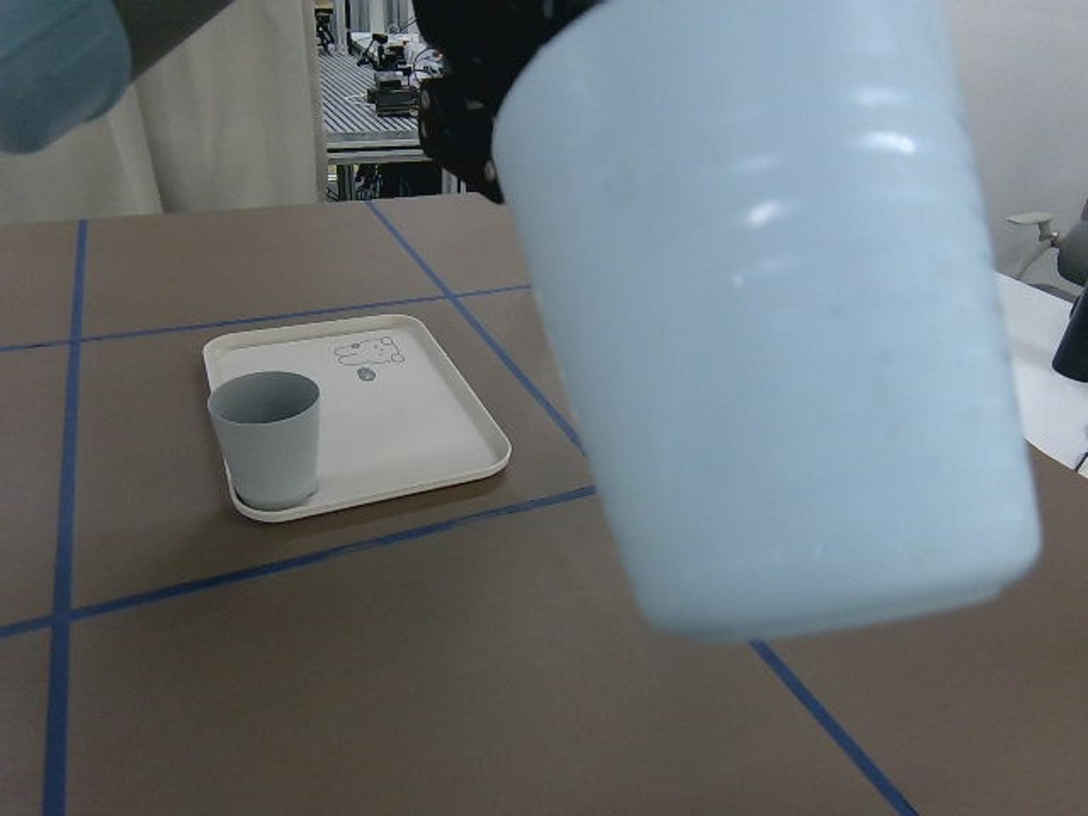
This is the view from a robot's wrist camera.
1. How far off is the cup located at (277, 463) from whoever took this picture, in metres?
0.558 m
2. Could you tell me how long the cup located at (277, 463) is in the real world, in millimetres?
101 mm
